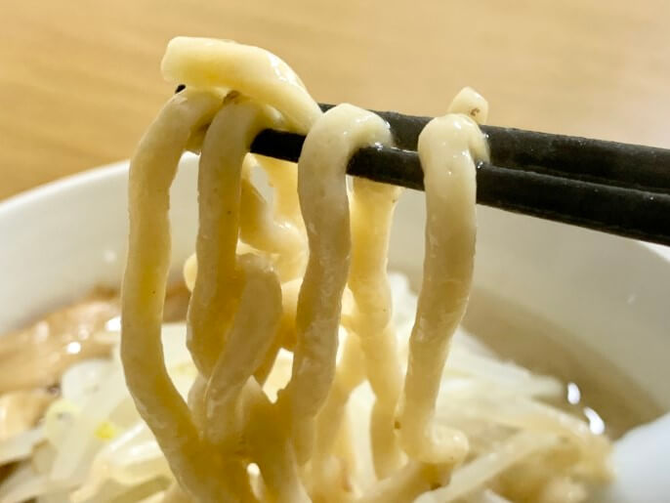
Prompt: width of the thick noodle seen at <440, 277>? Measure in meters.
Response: About 0.008 m

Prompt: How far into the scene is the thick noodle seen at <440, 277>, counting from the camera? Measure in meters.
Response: About 0.189 m

